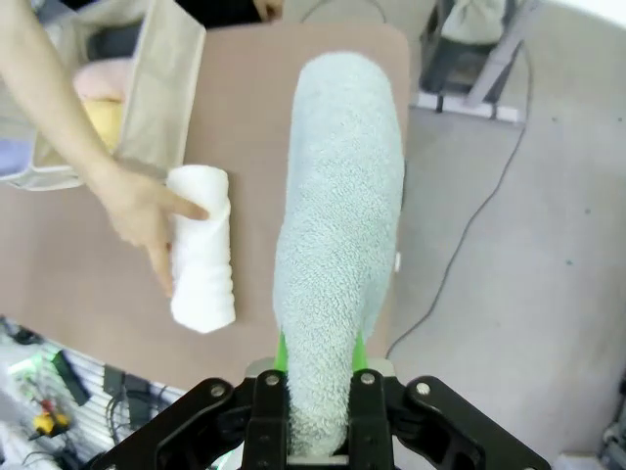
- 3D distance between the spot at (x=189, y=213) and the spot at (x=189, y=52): 28.1 centimetres.
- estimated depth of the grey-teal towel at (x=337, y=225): 13.5 centimetres.
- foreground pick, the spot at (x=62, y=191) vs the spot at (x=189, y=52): The spot at (x=189, y=52).
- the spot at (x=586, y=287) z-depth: 117.6 centimetres.
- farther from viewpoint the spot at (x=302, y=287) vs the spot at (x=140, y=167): The spot at (x=140, y=167).
